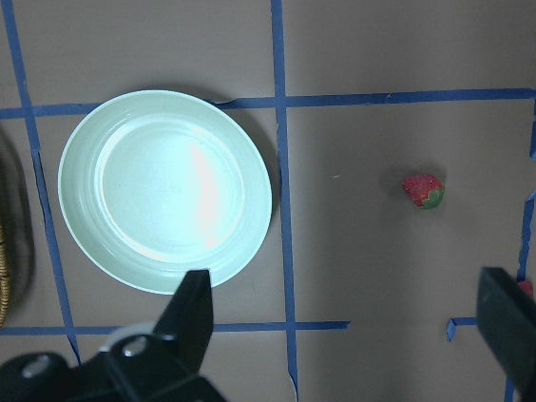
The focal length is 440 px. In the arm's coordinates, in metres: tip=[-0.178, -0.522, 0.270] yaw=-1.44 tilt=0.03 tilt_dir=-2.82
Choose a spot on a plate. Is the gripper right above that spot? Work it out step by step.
Plate: at (165, 197)
Where the gripper would land: (328, 147)
Offset right in the picture ≈ -0.157 m
Offset up in the picture ≈ -0.045 m
Picture right, in the arm's axes = (cos(yaw), sin(yaw)) = (cos(-1.44), sin(-1.44)) = (0.130, -0.991)
Picture up, in the arm's axes = (-sin(yaw), cos(yaw)) = (0.991, 0.130)
Move = offset right × picture right + offset up × picture up = -0.157 × (0.130, -0.991) + (-0.045) × (0.991, 0.130) = (-0.065, 0.150) m
Goal = tip + move = (-0.178, -0.522) + (-0.065, 0.150) = (-0.243, -0.372) m
Length of the move = √((-0.065)² + 0.150²) = 0.163 m
Lined up (within 0.02 m)? 0.163 ≥ 0.02, so no
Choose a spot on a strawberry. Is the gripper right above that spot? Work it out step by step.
Strawberry: at (425, 190)
Where the gripper would land: (328, 147)
Offset right in the picture ≈ 0.087 m
Offset up in the picture ≈ -0.036 m
Picture right, in the arm's axes = (cos(yaw), sin(yaw)) = (cos(-1.44), sin(-1.44)) = (0.130, -0.991)
Picture up, in the arm's axes = (-sin(yaw), cos(yaw)) = (0.991, 0.130)
Move = offset right × picture right + offset up × picture up = 0.087 × (0.130, -0.991) + (-0.036) × (0.991, 0.130) = (-0.024, -0.091) m
Goal = tip + move = (-0.178, -0.522) + (-0.024, -0.091) = (-0.202, -0.613) m
Length of the move = √((-0.024)² + (-0.091)²) = 0.094 m
Lined up (within 0.02 m)? 0.094 ≥ 0.02, so no
